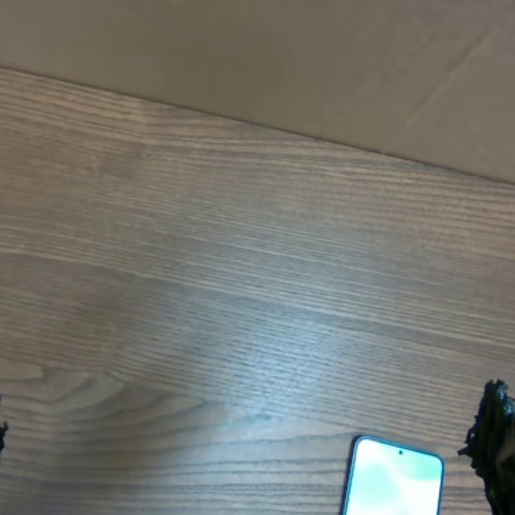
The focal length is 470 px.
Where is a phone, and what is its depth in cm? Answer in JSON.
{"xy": [395, 481], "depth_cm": 37.0}
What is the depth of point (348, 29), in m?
0.318
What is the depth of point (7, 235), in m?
0.395
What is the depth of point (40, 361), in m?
0.373
